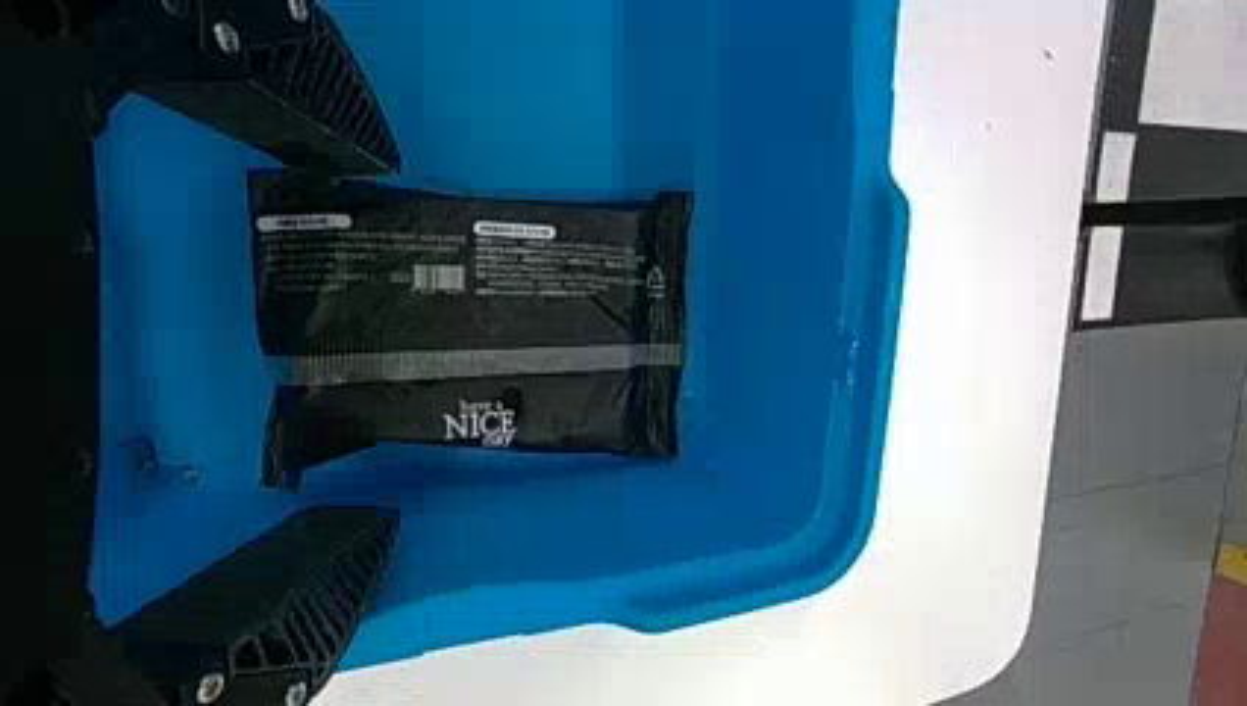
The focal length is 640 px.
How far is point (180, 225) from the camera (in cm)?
17.5
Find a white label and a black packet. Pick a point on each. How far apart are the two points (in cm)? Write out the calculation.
White label: at (522, 230), depth ≈ 19.0 cm
Black packet: at (469, 316), depth ≈ 18.8 cm
Gap across the image ≈ 3.0 cm
Depth gap = 19.0 - 18.8 = 0.2 cm
Distance = √(gap across the image² + depth gap²) = √(3.0² + 0.2²) = 3.0 cm
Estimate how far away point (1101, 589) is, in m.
1.604
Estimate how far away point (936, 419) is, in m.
0.294
